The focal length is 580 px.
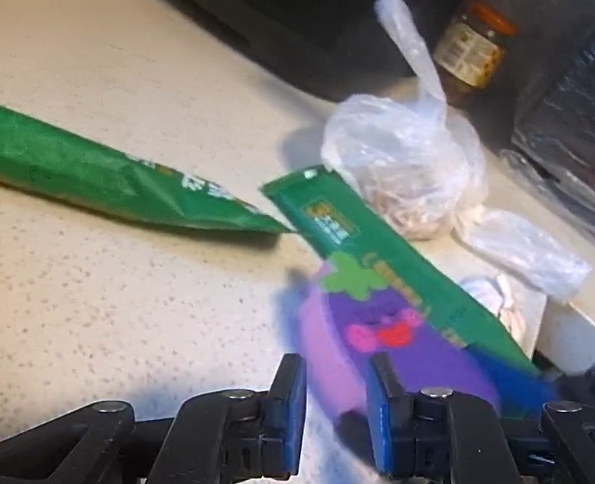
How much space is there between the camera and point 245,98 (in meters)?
0.424

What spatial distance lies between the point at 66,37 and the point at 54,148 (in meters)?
0.169

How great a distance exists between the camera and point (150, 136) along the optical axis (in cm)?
33.6

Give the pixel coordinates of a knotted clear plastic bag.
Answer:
[409, 163]

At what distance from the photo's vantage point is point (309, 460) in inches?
8.98

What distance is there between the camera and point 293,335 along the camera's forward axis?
27.5cm

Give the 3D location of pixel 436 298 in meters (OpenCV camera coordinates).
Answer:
(0.074, 0.030, 0.306)

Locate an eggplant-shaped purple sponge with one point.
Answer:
[385, 343]

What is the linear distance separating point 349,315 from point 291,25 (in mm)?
271

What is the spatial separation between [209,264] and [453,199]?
0.185 metres

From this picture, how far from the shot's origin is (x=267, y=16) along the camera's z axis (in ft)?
1.455

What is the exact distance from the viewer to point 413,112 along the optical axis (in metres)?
0.374

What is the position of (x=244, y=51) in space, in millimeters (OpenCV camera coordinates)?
(-47, -163, 483)

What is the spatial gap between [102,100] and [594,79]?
43.5 cm

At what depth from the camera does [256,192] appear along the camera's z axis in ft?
1.135

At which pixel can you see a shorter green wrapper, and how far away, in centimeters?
(393,273), 31.2 centimeters

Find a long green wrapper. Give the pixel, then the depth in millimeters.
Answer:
(49, 155), 246 millimeters

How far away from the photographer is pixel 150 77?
38.5 cm

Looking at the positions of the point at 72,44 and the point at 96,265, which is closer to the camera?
the point at 96,265

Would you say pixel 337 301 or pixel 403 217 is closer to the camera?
pixel 337 301

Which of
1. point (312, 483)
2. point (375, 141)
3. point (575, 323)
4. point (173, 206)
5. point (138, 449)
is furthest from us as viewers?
point (575, 323)
